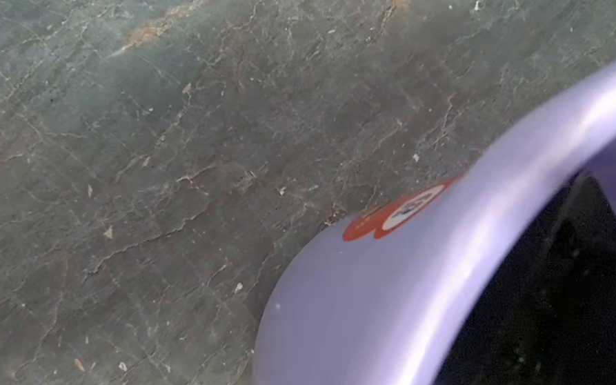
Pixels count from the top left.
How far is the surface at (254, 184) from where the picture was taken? It's 276 millimetres away.
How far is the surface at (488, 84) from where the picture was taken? It's 316 millimetres away.
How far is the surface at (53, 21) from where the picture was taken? It's 276 millimetres away.
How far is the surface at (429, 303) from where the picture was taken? It's 65 millimetres away.
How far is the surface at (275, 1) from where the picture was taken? It's 302 millimetres away.
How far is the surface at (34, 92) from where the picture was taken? It's 266 millimetres away.
